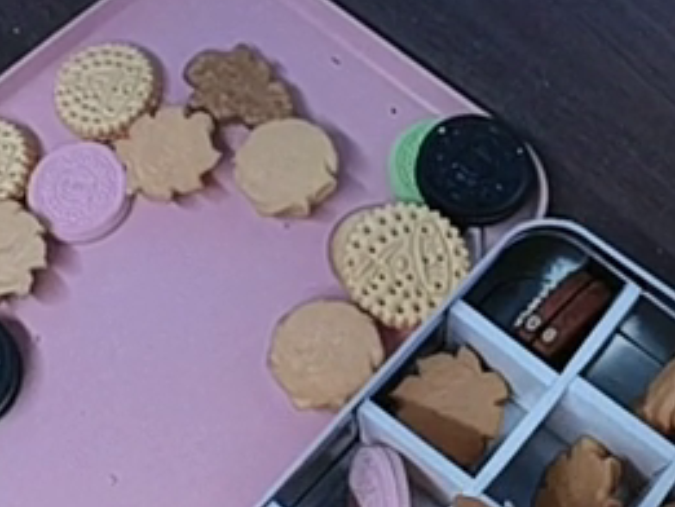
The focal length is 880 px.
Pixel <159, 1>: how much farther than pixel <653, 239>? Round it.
6 cm
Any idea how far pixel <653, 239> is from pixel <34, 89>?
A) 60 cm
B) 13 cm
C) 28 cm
C
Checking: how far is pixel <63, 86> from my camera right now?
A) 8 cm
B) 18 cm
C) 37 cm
C
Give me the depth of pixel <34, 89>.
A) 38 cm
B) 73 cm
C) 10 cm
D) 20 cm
A
